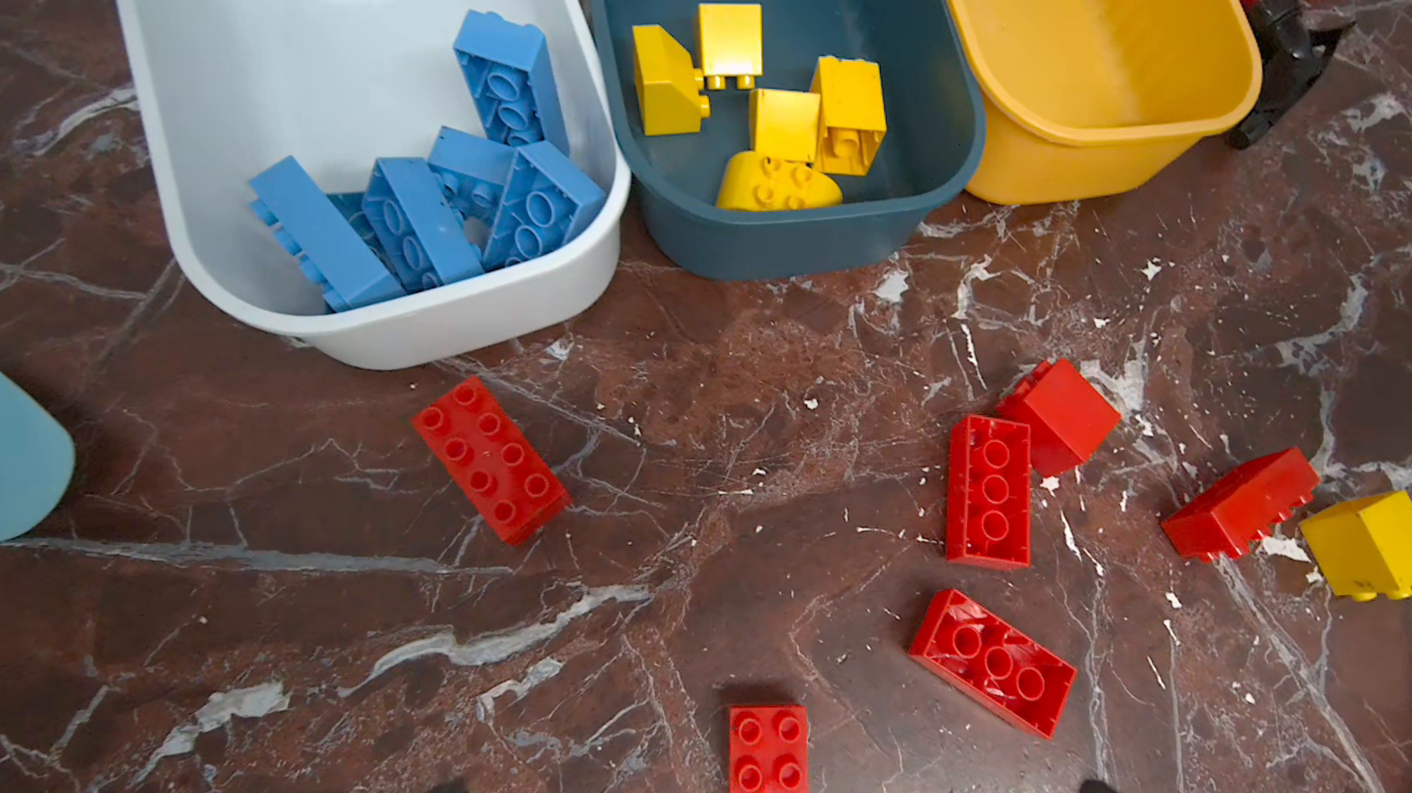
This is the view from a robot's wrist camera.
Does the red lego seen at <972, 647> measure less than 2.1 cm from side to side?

nope

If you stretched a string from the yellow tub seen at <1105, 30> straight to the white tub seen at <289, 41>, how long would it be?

45.6 cm

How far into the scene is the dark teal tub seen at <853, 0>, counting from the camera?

34.7 cm

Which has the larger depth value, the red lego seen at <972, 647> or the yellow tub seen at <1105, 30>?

the yellow tub

